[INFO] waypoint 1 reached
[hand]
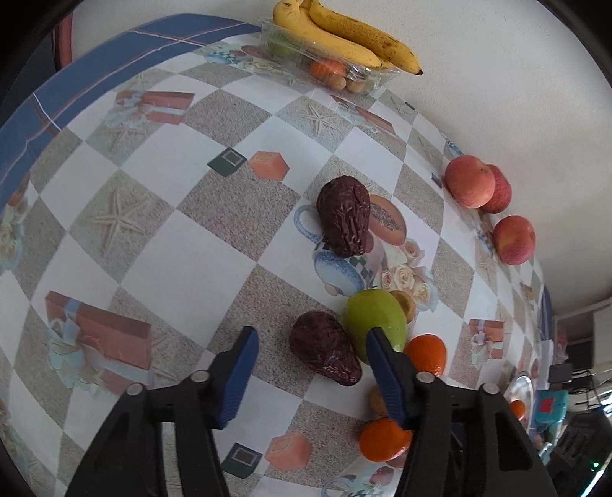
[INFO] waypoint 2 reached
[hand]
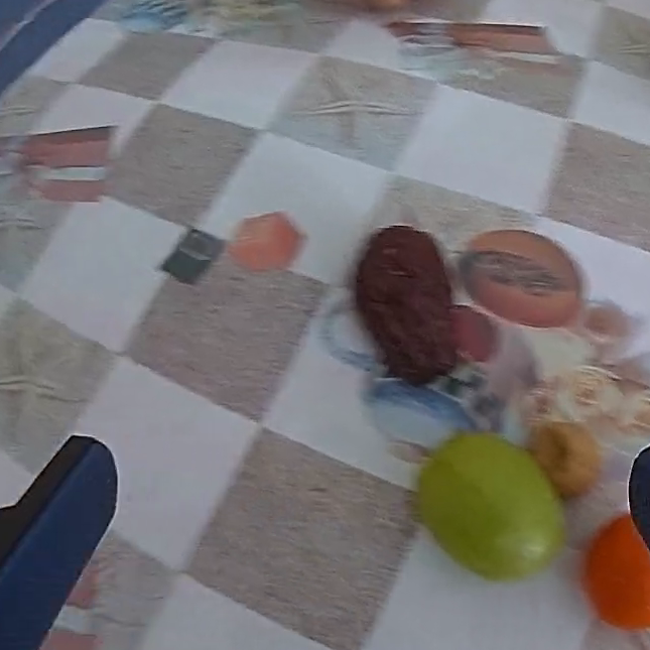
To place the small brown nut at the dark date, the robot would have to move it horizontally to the left in the image.
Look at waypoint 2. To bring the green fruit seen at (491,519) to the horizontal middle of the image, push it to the left.
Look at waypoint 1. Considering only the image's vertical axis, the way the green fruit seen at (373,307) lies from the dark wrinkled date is down.
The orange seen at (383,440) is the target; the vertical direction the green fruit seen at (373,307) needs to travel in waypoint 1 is down.
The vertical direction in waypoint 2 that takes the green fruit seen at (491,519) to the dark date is up.
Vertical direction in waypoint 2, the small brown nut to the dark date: up.
